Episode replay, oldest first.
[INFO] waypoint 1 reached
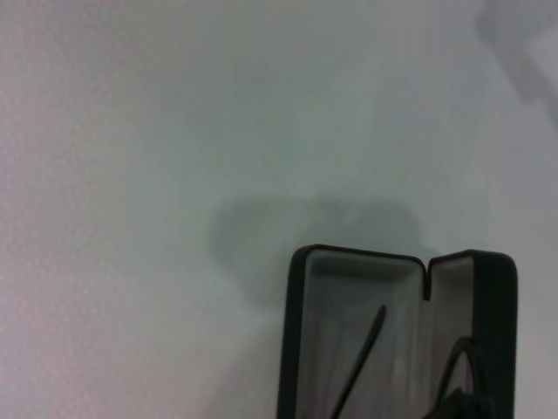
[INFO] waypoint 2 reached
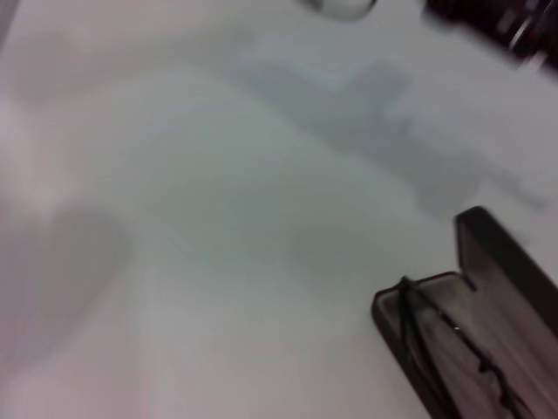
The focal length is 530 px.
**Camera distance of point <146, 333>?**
roughly 12.0 inches

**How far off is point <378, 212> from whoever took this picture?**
roughly 15.4 inches

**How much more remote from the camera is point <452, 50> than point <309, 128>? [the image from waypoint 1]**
roughly 1.7 inches

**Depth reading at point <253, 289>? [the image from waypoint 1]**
roughly 9.6 inches

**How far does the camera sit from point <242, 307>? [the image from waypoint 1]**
roughly 9.5 inches

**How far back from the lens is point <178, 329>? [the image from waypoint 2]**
roughly 12.2 inches

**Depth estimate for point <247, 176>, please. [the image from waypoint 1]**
roughly 9.8 inches

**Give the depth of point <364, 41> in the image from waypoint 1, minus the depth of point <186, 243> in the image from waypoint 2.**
-2.7 inches

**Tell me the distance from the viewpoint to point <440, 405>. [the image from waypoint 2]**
roughly 11.4 inches

